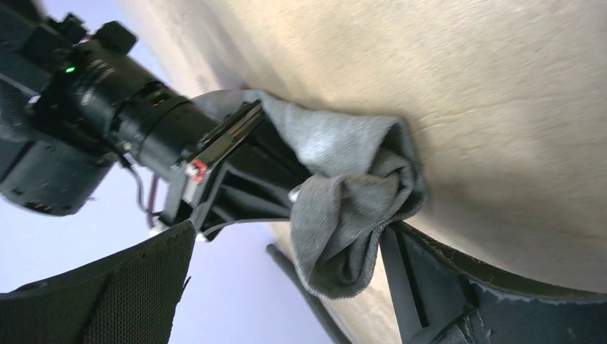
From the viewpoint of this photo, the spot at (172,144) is 19.6 cm away.
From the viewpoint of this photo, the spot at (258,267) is 64.8 cm away.
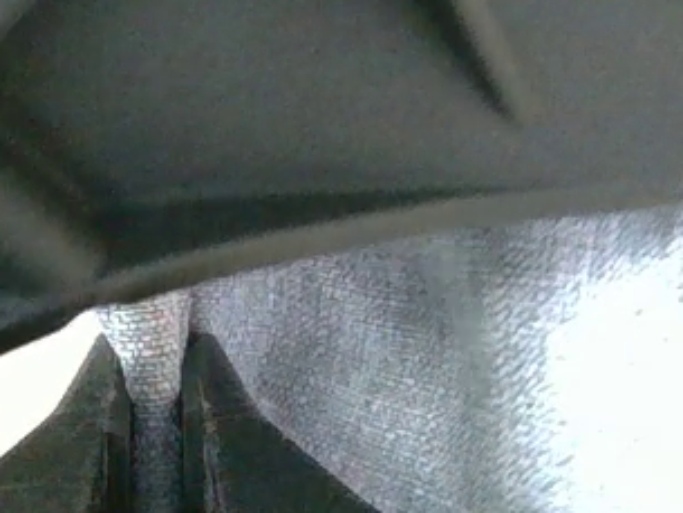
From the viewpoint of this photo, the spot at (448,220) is 9.5 cm away.
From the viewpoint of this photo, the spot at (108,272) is 7.4 cm away.
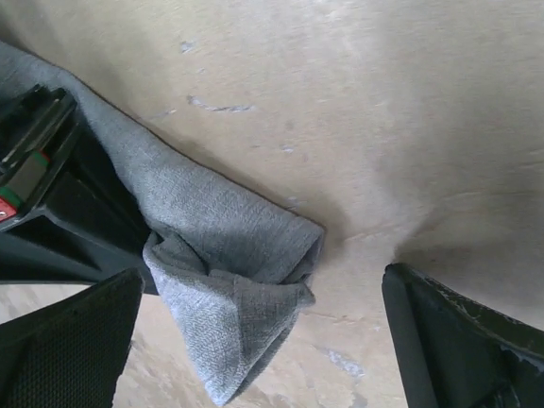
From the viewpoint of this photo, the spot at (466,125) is 11.4 cm away.
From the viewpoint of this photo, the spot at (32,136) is 15.3 cm away.
